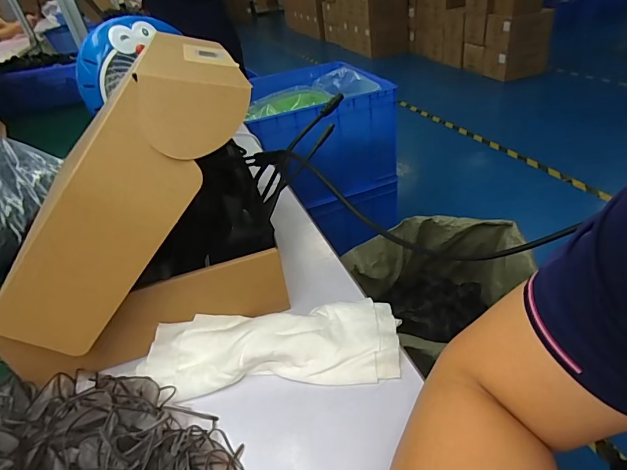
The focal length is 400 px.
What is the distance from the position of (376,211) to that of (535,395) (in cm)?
127.9

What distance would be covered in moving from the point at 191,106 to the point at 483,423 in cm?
29.6

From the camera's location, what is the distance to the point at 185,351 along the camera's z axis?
0.394 metres

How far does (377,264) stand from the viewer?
39.77 inches

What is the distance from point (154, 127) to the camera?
296 millimetres

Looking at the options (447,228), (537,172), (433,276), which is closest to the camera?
(447,228)

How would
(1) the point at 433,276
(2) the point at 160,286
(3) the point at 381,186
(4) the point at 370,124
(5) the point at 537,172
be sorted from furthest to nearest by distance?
1. (5) the point at 537,172
2. (3) the point at 381,186
3. (4) the point at 370,124
4. (1) the point at 433,276
5. (2) the point at 160,286

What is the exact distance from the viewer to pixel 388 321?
0.402 m

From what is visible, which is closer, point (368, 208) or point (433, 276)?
point (433, 276)

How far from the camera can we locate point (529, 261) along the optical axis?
78.7 cm

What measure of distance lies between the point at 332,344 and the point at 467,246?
666 millimetres

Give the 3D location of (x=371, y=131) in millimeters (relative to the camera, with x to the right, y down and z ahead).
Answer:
(193, -340, 1288)

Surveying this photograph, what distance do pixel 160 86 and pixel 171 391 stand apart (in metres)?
0.260

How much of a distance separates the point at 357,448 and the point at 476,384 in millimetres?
118

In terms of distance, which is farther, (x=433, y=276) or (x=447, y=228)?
(x=433, y=276)

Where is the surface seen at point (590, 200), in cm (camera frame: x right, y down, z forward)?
(126.9, -15.8, 169.6)

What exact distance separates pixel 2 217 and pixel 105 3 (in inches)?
71.12

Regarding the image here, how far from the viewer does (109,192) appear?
31.2 cm

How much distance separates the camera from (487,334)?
0.268m

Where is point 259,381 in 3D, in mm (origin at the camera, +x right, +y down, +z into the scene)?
(-50, 138, 380)

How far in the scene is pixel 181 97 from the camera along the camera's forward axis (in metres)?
0.301

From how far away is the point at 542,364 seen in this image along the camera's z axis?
229 millimetres

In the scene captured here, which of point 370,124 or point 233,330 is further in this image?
point 370,124
